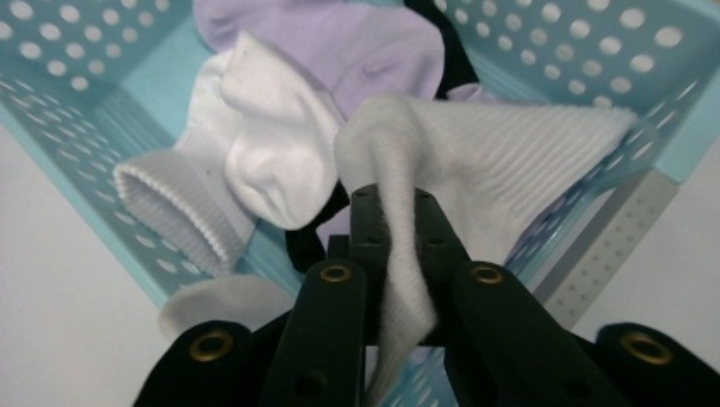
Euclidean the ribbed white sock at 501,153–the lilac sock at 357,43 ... 11.0 centimeters
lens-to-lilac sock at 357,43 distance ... 20.9 centimeters
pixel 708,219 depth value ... 19.2 centimeters
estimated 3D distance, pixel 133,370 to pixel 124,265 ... 11.5 centimeters
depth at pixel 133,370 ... 21.1 centimeters
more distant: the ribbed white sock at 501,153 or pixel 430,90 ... pixel 430,90
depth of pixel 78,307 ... 22.4 centimeters
